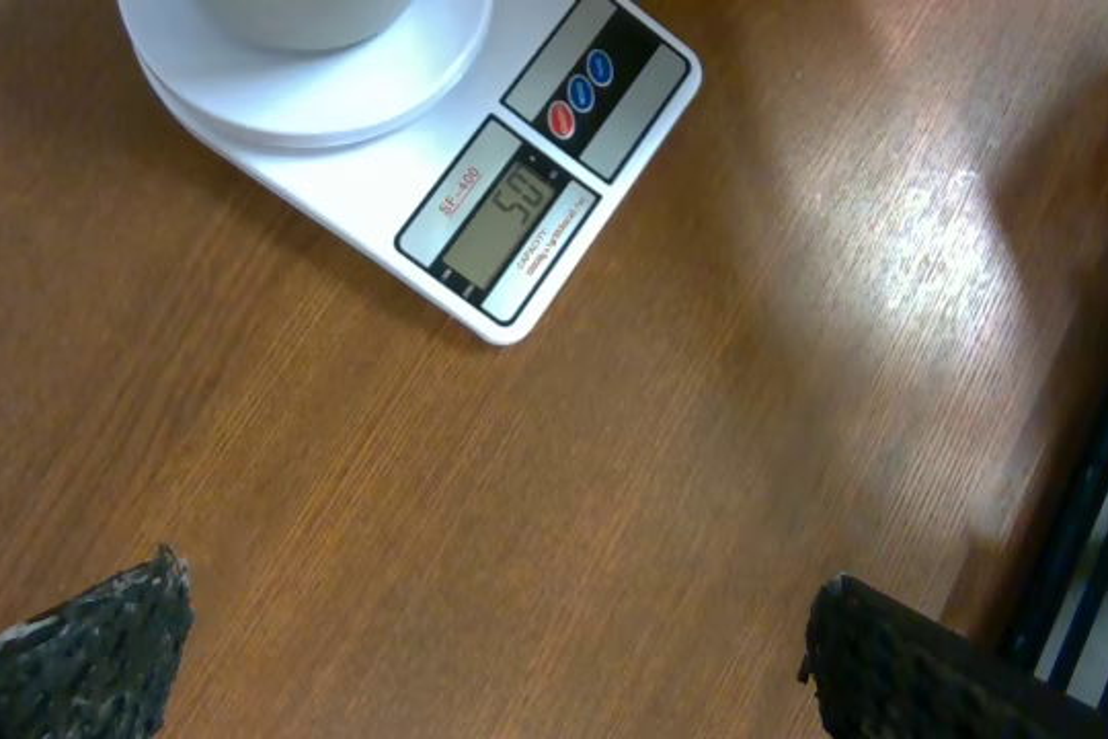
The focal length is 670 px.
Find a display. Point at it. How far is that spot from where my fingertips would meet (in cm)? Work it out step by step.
Where the fingertips would meet: at (503, 605), depth ~ 9.5 cm
Display: at (520, 198), depth ~ 26.5 cm
Ahead = object depth - fingertip depth = 26.5 - 9.5 = 17.0 cm
Right of the fingertips ~ 0.5 cm
Down from the fingertips ~ -10.2 cm
Straight-line distance = sqrt(ahead**2 + right**2 + down**2) = sqrt(17.0**2 + 0.5**2 + (-10.2)**2) = 19.8 cm
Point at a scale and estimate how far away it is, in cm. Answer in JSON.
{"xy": [456, 136], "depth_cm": 26.3}
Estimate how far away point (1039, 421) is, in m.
0.285
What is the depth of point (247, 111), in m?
0.244
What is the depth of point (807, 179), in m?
0.295
